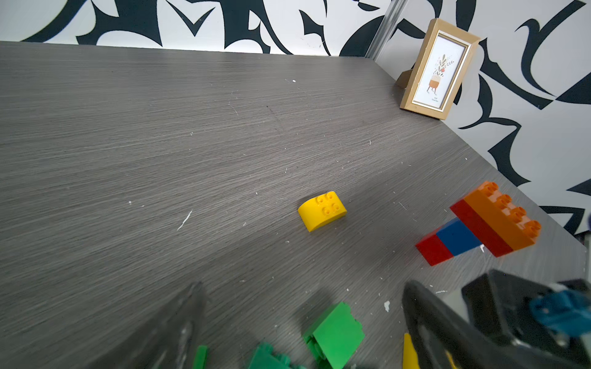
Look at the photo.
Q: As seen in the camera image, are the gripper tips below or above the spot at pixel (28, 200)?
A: Below.
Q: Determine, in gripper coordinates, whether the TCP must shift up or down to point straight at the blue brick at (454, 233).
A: Down.
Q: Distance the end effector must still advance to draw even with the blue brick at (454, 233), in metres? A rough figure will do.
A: 0.13 meters.
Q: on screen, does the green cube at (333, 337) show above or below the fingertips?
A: Below.
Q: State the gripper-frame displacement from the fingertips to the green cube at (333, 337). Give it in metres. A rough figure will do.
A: Right by 0.03 meters, then down by 0.10 meters, then forward by 0.04 meters.
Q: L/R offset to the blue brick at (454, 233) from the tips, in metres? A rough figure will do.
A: Right by 0.19 meters.
